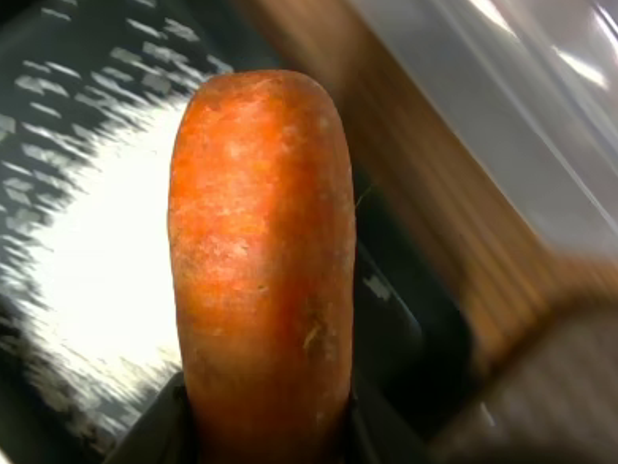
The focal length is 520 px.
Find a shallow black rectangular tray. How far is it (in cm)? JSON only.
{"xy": [412, 344], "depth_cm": 26.6}
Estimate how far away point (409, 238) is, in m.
0.26
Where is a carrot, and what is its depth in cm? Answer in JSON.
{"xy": [262, 209], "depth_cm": 7.0}
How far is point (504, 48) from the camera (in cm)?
27.7
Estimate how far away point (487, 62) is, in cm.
27.5
